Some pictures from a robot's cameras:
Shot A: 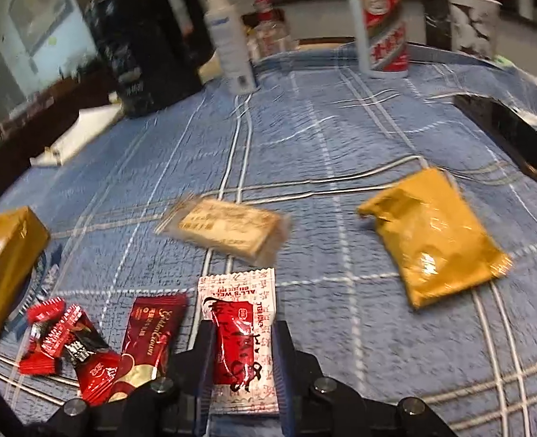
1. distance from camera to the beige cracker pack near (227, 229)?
around 17.9 centimeters
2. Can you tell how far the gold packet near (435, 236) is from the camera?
around 12.7 centimeters
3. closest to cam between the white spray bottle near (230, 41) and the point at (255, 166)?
the point at (255, 166)
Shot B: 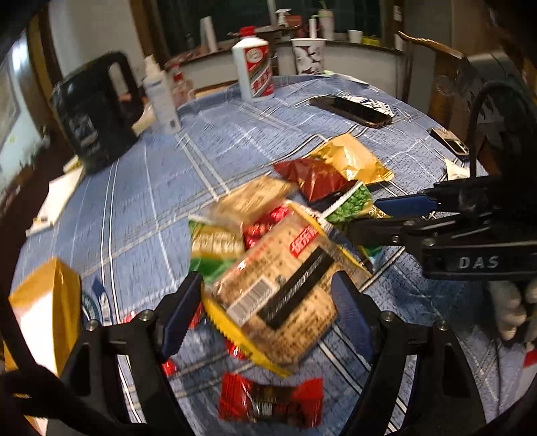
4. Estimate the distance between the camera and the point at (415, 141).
around 25.0 centimeters
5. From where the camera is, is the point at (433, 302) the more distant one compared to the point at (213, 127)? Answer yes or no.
no
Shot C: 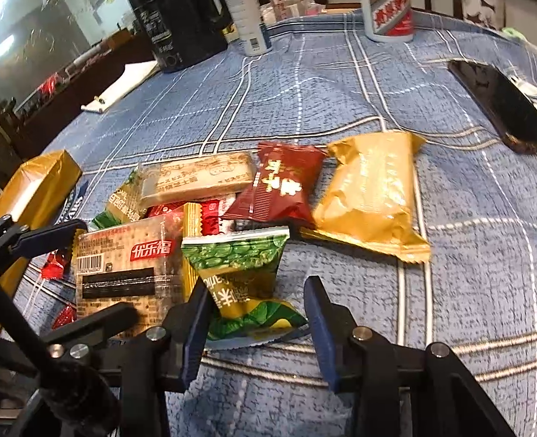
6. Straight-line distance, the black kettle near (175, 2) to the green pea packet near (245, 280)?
around 47.0 centimeters
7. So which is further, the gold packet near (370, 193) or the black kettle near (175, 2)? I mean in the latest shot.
the black kettle
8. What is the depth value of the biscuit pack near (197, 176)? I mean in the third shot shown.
around 17.1 centimeters
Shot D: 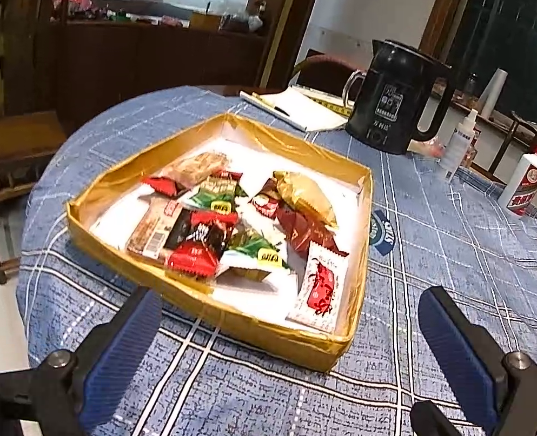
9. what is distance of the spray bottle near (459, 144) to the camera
around 58.8 centimeters
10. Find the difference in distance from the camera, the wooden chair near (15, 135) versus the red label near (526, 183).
around 26.3 centimeters
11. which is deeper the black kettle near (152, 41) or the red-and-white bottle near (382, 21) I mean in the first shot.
the black kettle
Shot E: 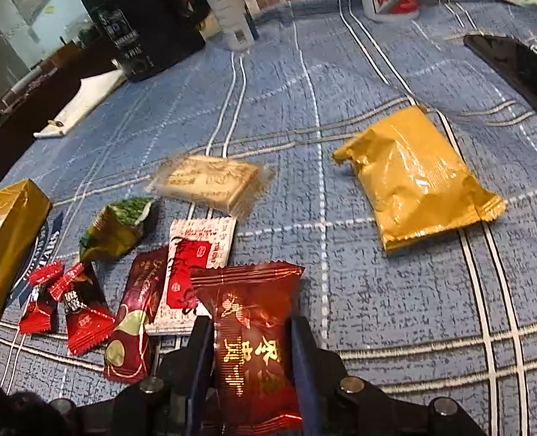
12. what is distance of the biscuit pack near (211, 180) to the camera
around 19.5 centimeters
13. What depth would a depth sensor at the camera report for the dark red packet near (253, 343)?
around 10.4 centimeters
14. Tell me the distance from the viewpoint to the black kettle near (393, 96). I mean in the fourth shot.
around 61.3 centimeters
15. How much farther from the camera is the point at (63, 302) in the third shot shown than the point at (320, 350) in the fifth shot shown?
7.0 centimeters
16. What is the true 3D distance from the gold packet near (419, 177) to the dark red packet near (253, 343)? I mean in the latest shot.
around 10.0 centimeters
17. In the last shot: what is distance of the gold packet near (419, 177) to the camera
around 13.0 centimeters
